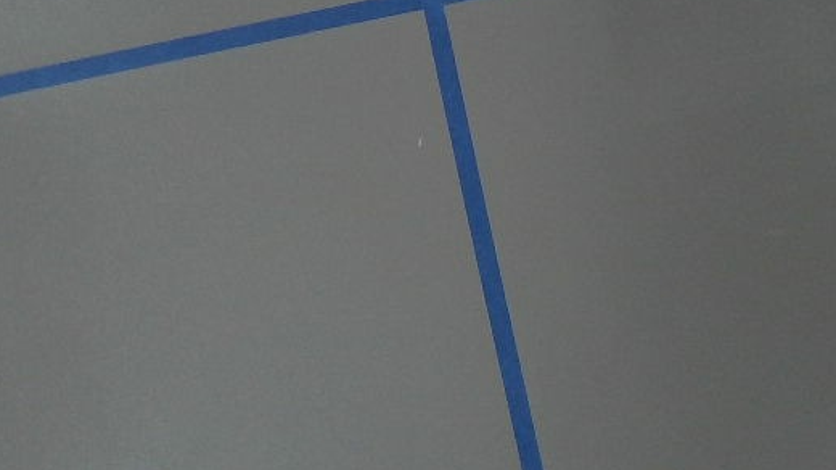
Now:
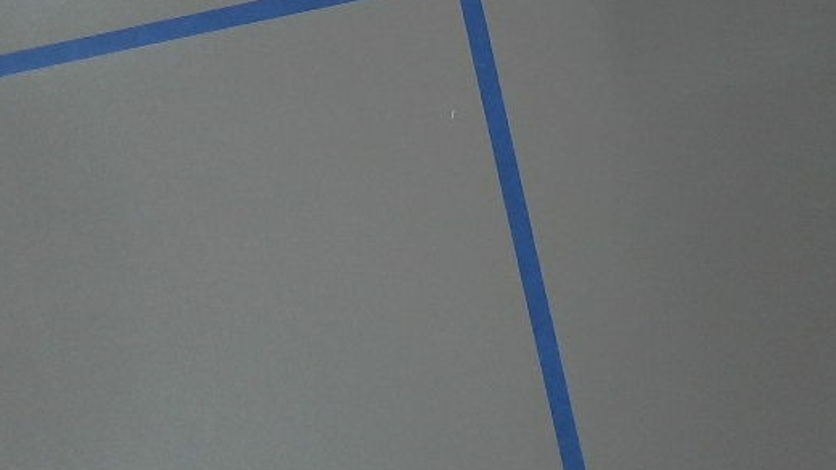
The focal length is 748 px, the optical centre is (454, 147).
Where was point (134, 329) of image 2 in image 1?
[107, 350]
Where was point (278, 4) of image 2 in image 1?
[249, 31]
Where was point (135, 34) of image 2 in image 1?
[107, 61]
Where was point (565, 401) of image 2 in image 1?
[527, 419]
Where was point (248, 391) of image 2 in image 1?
[219, 411]
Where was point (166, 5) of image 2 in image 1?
[138, 32]
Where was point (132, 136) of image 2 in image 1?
[104, 160]
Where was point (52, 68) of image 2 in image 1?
[25, 93]
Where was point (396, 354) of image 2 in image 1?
[364, 374]
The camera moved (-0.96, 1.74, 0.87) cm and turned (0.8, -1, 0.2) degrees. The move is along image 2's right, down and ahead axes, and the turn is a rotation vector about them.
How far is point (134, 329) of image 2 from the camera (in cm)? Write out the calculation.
Same point in image 1: (107, 350)
Lens distortion: small
With the camera's turn undone = (107, 350) rotated by (-0.8, 1, -0.2) degrees = (122, 361)
Disparity in y = 361 - 329 = 32 px
Pixels from centre = 361 - 147 = 214 px
Depth = (focal length * move down - pixels from centre * move ahead) / disparity = (748 * 1.74 - 214 * 0.87) / 32 = (1301.52 - 186.18) / 32 = 1115.34 / 32 = 34.9 cm
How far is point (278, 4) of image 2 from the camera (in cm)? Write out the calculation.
Same point in image 1: (249, 31)
Lens distortion: small
With the camera's turn undone = (249, 31) rotated by (-0.8, 1, -0.2) degrees = (263, 43)
Disparity in y = 43 - 4 = 39 px
Pixels from centre = 43 - 147 = -104 px
Depth = (focal length * move down - pixels from centre * move ahead) / disparity = (748 * 1.74 - (-104) * 0.87) / 39 = (1301.52 - (-90.48)) / 39 = 1392 / 39 = 35.7 cm
